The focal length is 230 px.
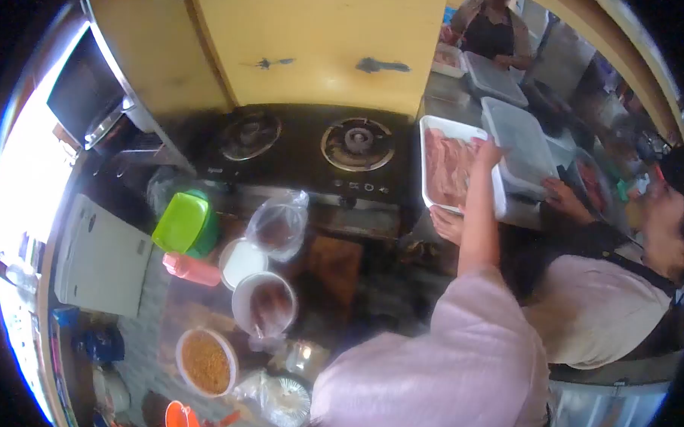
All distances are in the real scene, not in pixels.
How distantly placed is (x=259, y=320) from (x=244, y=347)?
0.14 m

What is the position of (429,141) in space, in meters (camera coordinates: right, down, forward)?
(0.252, -0.211, 0.618)

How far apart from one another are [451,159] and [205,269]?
30.93 inches

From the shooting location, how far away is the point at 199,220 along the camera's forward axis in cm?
60.8

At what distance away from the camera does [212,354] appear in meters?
0.37

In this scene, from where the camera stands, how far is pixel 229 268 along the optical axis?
0.66 m

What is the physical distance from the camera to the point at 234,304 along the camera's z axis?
513 mm

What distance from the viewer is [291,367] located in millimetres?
513

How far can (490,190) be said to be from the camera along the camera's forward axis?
0.37m

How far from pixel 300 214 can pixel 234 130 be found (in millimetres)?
485

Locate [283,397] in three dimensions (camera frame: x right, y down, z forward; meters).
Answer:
(-0.170, 0.513, 0.484)

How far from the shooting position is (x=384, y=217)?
0.69m

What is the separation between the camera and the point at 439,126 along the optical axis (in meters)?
0.59

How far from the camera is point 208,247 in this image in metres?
0.63

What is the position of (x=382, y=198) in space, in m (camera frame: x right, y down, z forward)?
(0.121, -0.045, 0.692)
